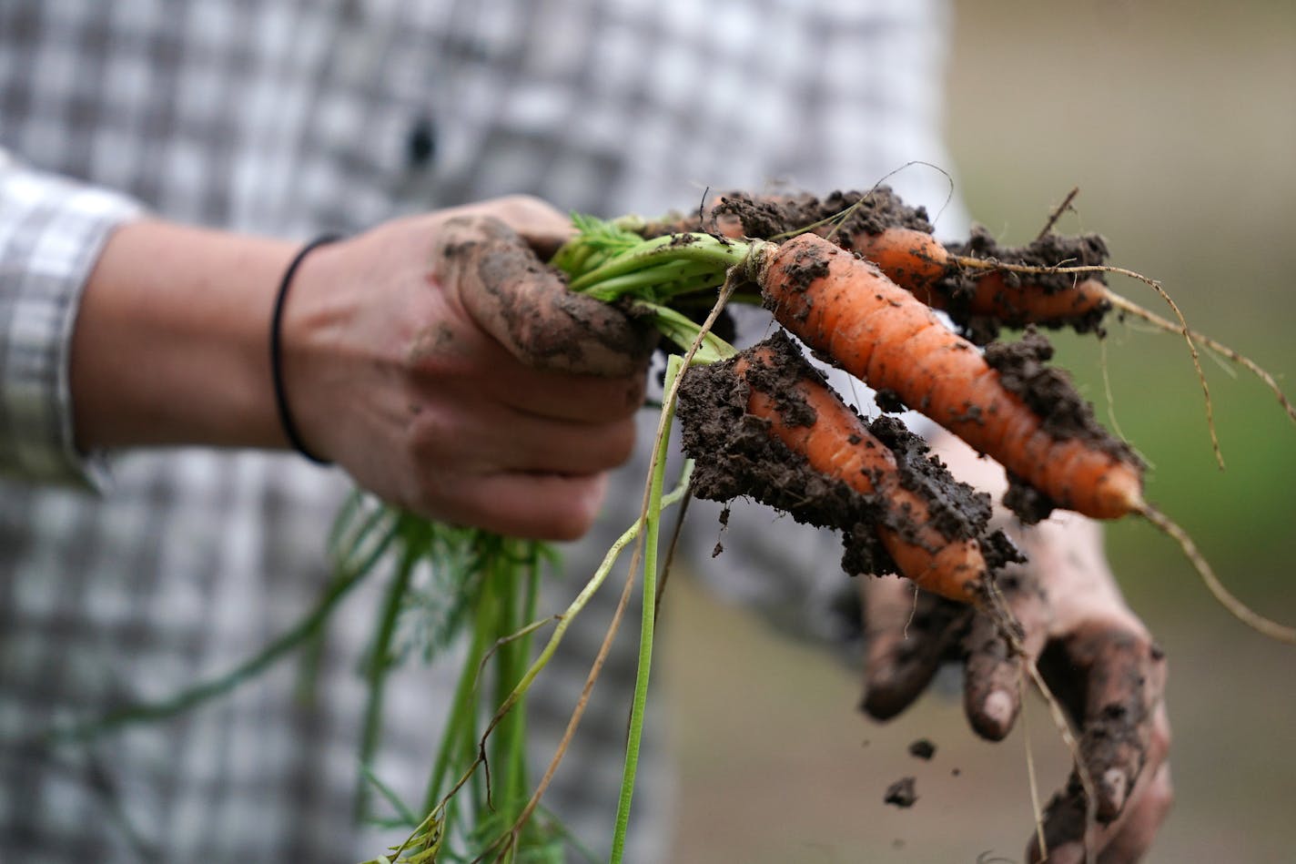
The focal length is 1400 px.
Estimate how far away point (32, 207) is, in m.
0.448
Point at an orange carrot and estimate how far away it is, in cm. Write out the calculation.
Location: (941, 374)
Opposite edges: (764, 254), (1140, 509)
Size in pixels = sqrt((1140 - 764)^2 + (509 - 254)^2) = 454 px
Real size: about 10.9 cm
Depth = focal length * real size / size in pixels = 1400 * 10.9 / 454 = 33.6 cm
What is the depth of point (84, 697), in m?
0.547
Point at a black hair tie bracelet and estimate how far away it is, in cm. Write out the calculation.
Location: (280, 348)
Opposite edges: (288, 442), (306, 244)
Size in pixels = sqrt((306 - 288)^2 + (442 - 244)^2) = 199 px
Real size: about 6.0 cm
Depth = focal length * real size / size in pixels = 1400 * 6.0 / 199 = 42.2 cm
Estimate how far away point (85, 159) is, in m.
0.547
